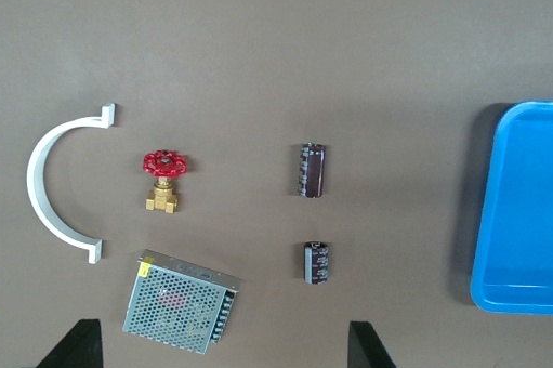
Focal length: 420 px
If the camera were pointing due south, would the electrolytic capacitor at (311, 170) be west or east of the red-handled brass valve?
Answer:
west
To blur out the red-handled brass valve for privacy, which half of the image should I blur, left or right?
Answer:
left
